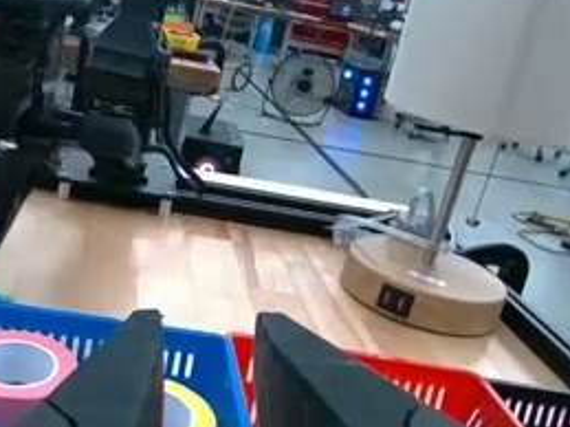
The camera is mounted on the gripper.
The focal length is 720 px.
Operator: Pixel (x=315, y=122) and pixel (x=454, y=82): distance?
1) 386.8 cm
2) 846.1 cm
Robot: 1
Operator: Could you tell me how far apart pixel (x=104, y=137) and pixel (x=45, y=234) really are?
1) 2.0 cm
2) 16.9 cm
3) 4.1 cm
4) 8.3 cm
Robot: 2
Operator: How far from the camera would you say pixel (x=553, y=91) is?
1) 5.5 cm
2) 26.4 cm
3) 57.6 cm
4) 12.1 cm
Robot: 3
Operator: Let me know the depth of pixel (x=45, y=234).
1) 61.0 cm
2) 122.3 cm
3) 30.4 cm
Robot: 1
Operator: Tell me how far into the scene pixel (x=566, y=185) sits, measured from the camera.
1) 240.6 cm
2) 511.5 cm
Robot: 2
Operator: Does the gap between the lens and pixel (x=454, y=82) exceed 83 cm?
1) No
2) Yes
Robot: 1
Operator: Give the depth of pixel (x=315, y=122) relative to the camera.
1) 442.4 cm
2) 285.6 cm
Robot: 1
